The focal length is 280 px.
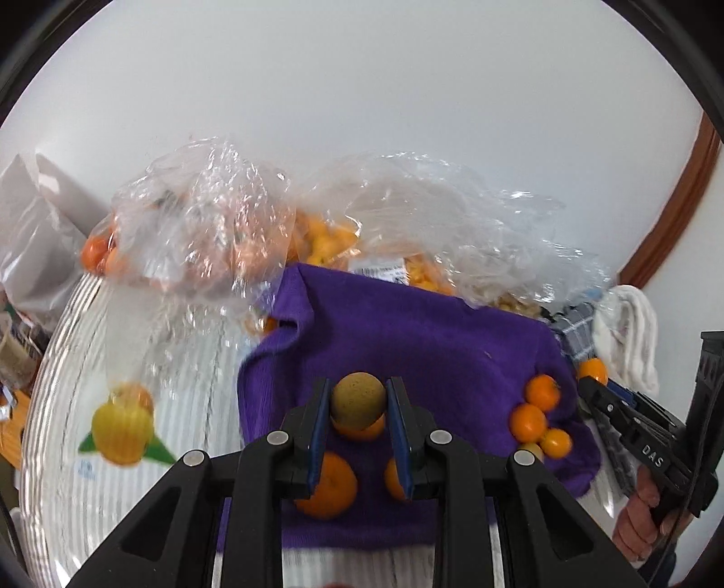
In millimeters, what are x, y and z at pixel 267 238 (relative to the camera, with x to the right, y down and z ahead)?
(-75, -63, 217)

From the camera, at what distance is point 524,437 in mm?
208

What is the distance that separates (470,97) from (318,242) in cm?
23.8

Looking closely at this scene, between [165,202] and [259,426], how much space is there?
0.186 m

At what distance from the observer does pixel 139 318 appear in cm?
18.3

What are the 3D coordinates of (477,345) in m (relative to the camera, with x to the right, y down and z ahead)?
(0.130, 0.034, 0.282)

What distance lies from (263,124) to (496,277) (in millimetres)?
310

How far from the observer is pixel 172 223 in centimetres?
17.9

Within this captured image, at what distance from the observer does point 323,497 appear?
129 millimetres

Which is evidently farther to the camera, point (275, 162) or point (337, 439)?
point (275, 162)

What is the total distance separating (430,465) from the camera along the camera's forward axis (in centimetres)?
7.0

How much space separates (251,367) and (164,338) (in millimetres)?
92

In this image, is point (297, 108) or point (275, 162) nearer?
point (297, 108)

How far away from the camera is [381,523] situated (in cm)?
14.6

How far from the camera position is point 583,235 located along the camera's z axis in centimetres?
36.5

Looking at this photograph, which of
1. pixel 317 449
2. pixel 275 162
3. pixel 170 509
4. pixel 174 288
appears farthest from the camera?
pixel 275 162

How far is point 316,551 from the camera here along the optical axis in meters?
0.110

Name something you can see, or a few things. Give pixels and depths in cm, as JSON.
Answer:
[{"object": "largest orange", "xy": [329, 485], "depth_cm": 13.3}, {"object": "small round brownish-green fruit", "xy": [358, 400], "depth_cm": 11.0}]
